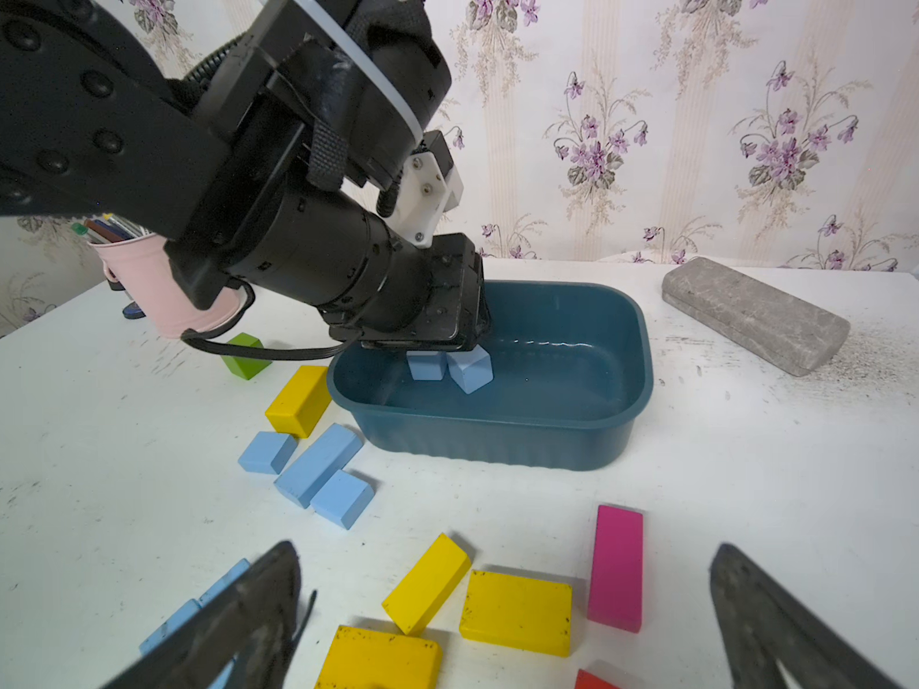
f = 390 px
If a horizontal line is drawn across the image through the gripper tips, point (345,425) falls above it.
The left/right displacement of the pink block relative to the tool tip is 66 mm right.
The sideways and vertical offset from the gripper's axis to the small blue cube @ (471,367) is 36 mm left and 87 mm down.
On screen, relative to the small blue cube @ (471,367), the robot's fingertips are lower.
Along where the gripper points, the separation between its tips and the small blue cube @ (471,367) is 245 mm.
